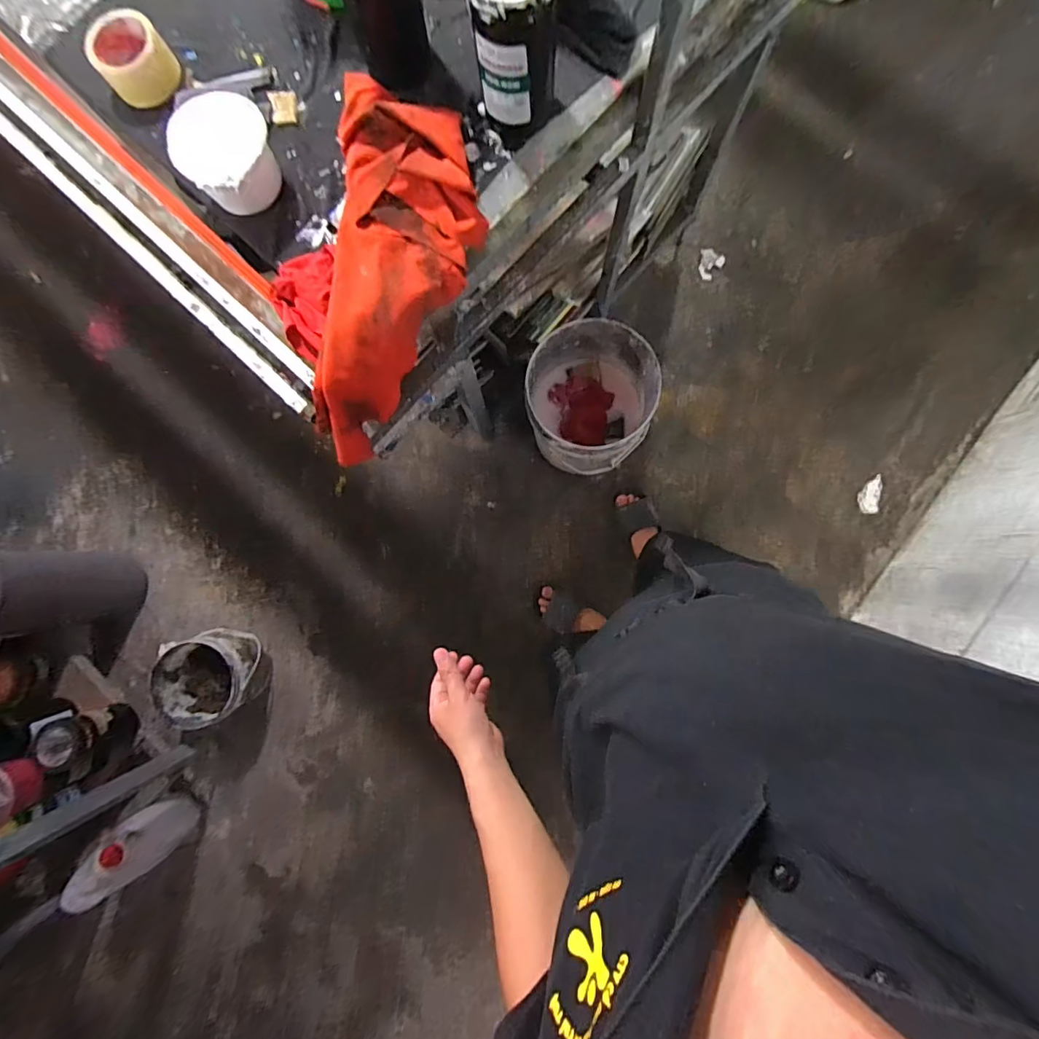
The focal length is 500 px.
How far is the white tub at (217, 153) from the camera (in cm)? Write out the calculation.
Opposite edges: (229, 91), (229, 214)
Real size ≈ 16.2 cm
Size in the image = 214 - 91 = 123 px
Depth = focal length × real size / size in the image = 500 × 16.2 / 123 = 65.9 cm
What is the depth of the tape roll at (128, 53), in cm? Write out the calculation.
Opposite edges: (100, 15), (166, 104)
Real size ≈ 16.1 cm
Size in the image = √((166 - 100)² + (104 - 15)²) = 111 px
Depth = focal length × real size / size in the image = 500 × 16.1 / 111 = 72.5 cm
